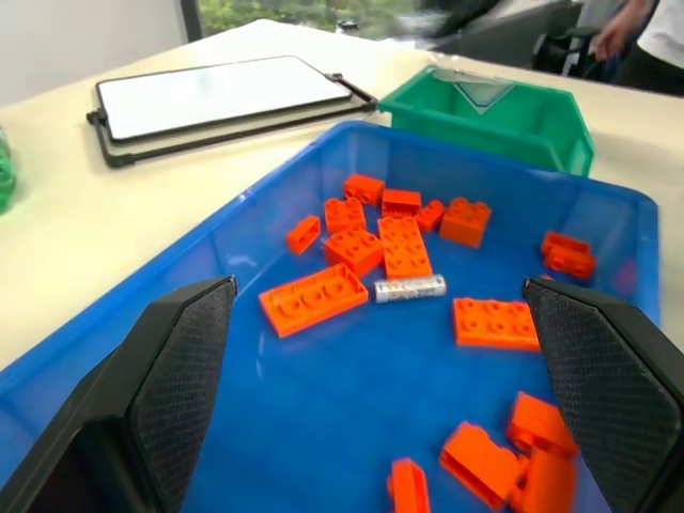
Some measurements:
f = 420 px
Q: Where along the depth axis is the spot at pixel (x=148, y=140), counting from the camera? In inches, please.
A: Its depth is about 17.0 inches.
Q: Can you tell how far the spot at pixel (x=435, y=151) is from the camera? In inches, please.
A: 12.6 inches from the camera.
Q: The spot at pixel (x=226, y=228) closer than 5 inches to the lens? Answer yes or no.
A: no
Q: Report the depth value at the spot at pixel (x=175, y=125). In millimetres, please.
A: Maybe 447 millimetres.
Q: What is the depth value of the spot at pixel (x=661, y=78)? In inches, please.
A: About 34.6 inches.
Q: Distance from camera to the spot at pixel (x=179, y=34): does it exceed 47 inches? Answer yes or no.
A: no
